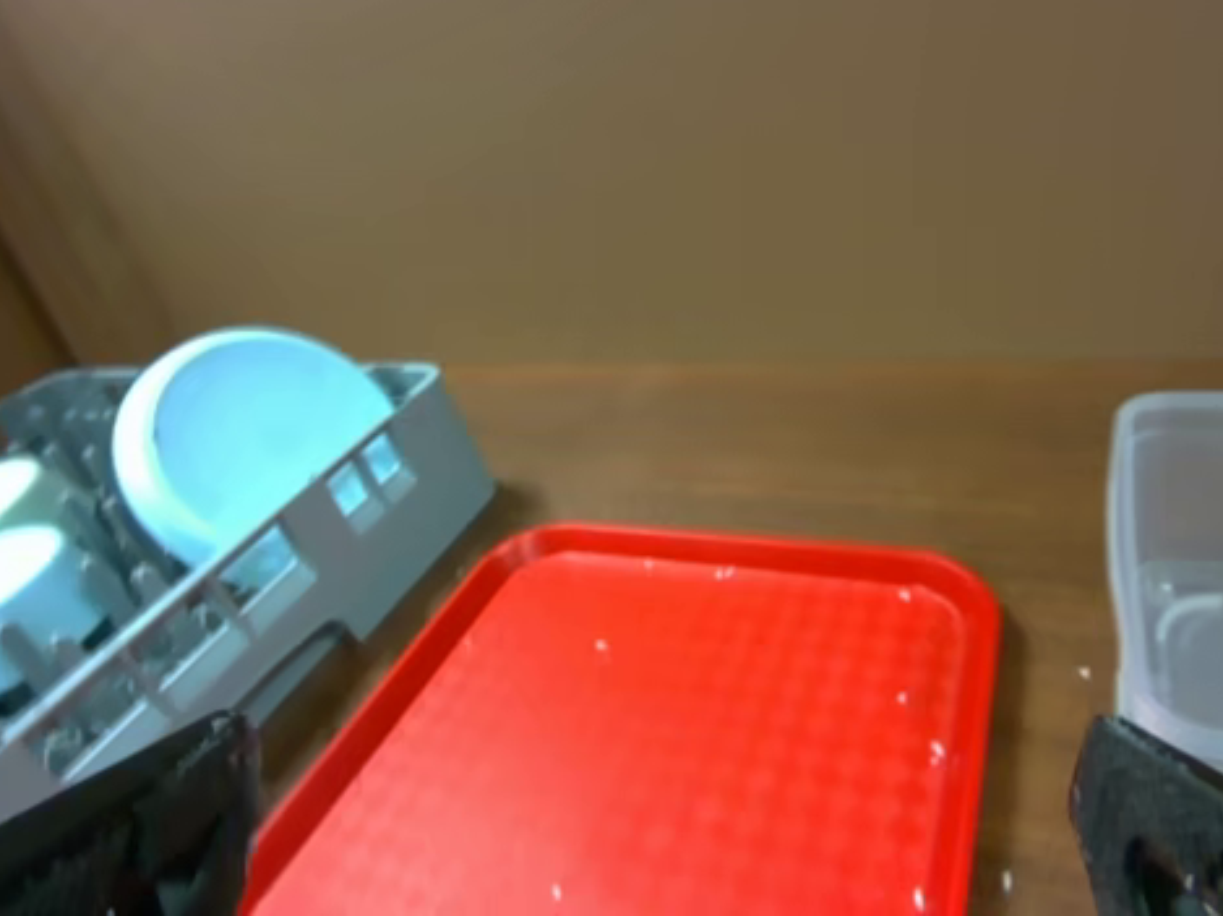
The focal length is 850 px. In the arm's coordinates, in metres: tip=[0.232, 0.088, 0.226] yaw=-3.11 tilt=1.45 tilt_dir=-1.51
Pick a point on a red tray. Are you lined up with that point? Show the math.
Red tray: pixel (666, 732)
Where the gripper would land if it went straight down: below the picture
Gap right in the picture ≈ -0.054 m
Gap up in the picture ≈ 0.205 m
Picture right, in the arm's axes = (cos(yaw), sin(yaw)) = (cos(-3.11), sin(-3.11)) = (-1.000, -0.032)
Picture up, in the arm's axes = (-sin(yaw), cos(yaw)) = (0.032, -1.000)
Move = gap right * picture right + gap up * picture up = -0.054 * (-1.000, -0.032) + 0.205 * (0.032, -1.000) = (0.061, -0.203) m
Target = tip + move = (0.232, 0.088) + (0.061, -0.203) = (0.293, -0.115) m
Length of the move = sqrt(0.061^2 + (-0.203)^2) = 0.212 m
Lined up (within 0.02 m)? 0.212 >= 0.02, so no
